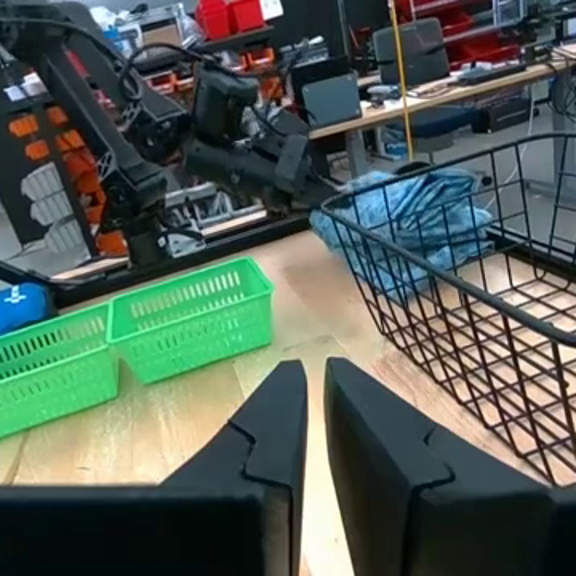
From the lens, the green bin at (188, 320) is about 0.44 m away.
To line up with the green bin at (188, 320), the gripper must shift left.
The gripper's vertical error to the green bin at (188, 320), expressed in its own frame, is 0.12 m down.
